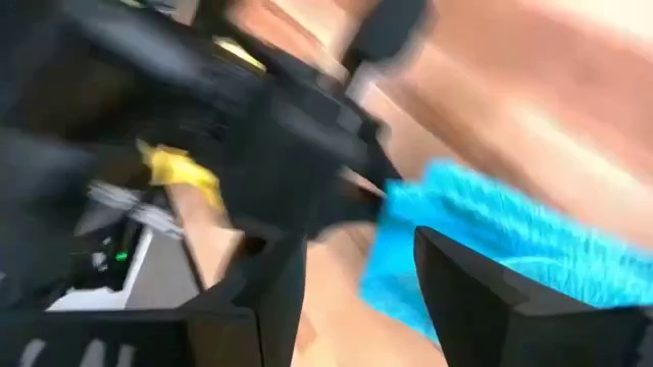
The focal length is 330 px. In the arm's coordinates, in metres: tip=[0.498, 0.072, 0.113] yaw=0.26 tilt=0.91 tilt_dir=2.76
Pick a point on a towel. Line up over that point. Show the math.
Towel: pixel (490, 245)
Going straight down, the gripper lands at: (483, 237)
Error right in the picture ≈ 0.001 m
Error up in the picture ≈ -0.004 m
Picture right, in the arm's axes = (cos(yaw), sin(yaw)) = (cos(0.26), sin(0.26)) = (0.966, 0.257)
Picture up, in the arm's axes = (-sin(yaw), cos(yaw)) = (-0.257, 0.966)
Move = error right × picture right + error up × picture up = 0.001 × (0.966, 0.257) + (-0.004) × (-0.257, 0.966) = (0.002, -0.004) m
New position = tip + move = (0.498, 0.072) + (0.002, -0.004) = (0.500, 0.068) m
Distance to move = √(0.002² + (-0.004)²) = 0.004 m
Lined up before moving (within 0.02 m)? 0.004 < 0.02, so yes
